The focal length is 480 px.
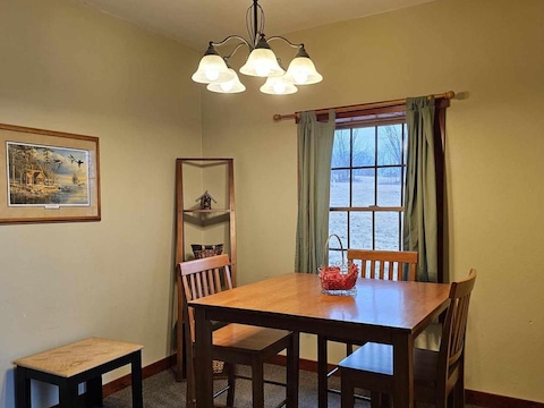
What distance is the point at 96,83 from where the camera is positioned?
3220 millimetres

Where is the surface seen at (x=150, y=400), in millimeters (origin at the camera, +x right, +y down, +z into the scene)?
(-802, 1294, 3103)

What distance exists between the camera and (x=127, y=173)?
11.3 feet

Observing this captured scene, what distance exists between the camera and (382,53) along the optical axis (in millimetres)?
3343

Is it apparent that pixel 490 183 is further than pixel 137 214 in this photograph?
No

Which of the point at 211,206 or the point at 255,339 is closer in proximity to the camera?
the point at 255,339

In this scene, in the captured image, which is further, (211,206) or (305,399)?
(211,206)

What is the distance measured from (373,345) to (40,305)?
1936 millimetres

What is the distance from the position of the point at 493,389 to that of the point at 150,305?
95.9 inches

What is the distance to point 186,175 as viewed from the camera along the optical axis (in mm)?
3958

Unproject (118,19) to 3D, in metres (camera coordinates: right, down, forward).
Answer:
(-1.06, -1.26, 3.38)

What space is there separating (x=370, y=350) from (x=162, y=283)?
76.8 inches

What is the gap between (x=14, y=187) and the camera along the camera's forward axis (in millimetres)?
2701

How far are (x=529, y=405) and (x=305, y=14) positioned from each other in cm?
290

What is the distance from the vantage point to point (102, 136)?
326 cm

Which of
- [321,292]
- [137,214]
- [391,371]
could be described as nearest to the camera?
[391,371]

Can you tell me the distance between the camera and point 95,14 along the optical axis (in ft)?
10.6

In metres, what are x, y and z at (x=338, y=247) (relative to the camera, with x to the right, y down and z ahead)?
(0.49, 0.32, 3.54)

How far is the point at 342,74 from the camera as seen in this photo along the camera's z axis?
3.49 metres

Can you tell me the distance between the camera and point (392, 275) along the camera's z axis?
9.51 ft

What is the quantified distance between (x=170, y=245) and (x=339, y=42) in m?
1.98

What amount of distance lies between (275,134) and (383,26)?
1.08 meters

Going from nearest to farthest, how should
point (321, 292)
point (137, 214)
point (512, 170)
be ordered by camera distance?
point (321, 292) < point (512, 170) < point (137, 214)
